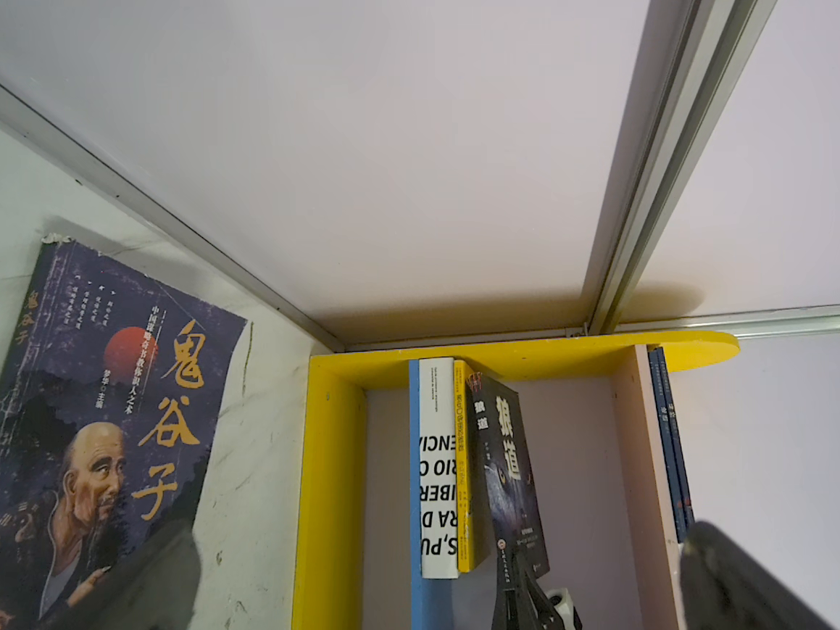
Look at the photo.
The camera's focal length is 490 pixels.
the navy book at <88, 467> range from camera - 11in
the navy book at <88, 467> lateral offset from jaws - 8in to the left
